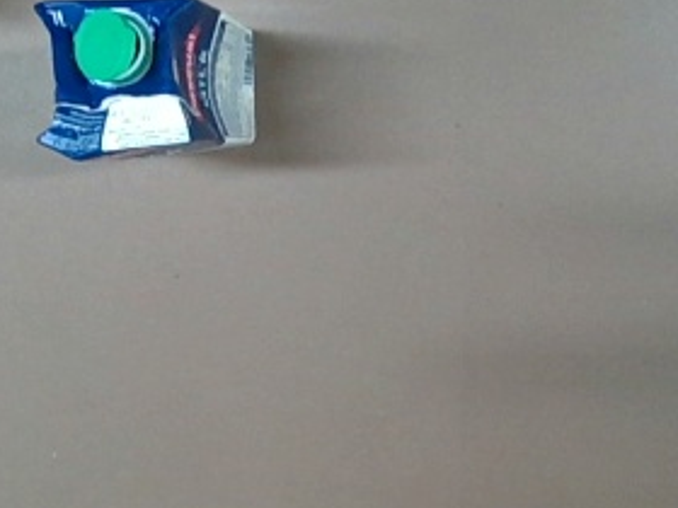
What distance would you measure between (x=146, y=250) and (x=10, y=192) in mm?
97

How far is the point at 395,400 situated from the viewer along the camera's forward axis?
0.632 meters

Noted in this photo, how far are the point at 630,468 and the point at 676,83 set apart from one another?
0.842 feet

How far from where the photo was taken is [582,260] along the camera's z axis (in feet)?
2.011

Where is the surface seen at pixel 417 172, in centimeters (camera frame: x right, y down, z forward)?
(5.1, -5.2, 60.9)

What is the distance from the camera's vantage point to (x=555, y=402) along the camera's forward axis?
0.628 m

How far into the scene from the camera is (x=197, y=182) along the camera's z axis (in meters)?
0.615

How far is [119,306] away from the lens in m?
0.630

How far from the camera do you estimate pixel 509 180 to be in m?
0.607

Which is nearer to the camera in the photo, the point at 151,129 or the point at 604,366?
the point at 151,129

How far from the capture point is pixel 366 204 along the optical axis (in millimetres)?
613

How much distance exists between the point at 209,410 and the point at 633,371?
28.7 centimetres

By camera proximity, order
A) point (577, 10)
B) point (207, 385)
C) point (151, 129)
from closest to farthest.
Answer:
point (151, 129) < point (577, 10) < point (207, 385)

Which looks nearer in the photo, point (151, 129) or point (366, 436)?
point (151, 129)

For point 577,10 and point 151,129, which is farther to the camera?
point 577,10

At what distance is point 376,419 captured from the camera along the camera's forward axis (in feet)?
2.081

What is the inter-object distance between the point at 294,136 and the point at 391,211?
0.079 metres

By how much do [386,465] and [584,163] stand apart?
241 mm

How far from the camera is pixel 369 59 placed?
60.0 cm

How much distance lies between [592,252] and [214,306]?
0.251m

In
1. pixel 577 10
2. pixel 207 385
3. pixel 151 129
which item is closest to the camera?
pixel 151 129

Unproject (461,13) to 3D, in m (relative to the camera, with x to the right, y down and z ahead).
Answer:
(0.076, -0.150, 0.593)

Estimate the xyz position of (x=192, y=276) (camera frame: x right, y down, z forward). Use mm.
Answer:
(-97, 16, 624)
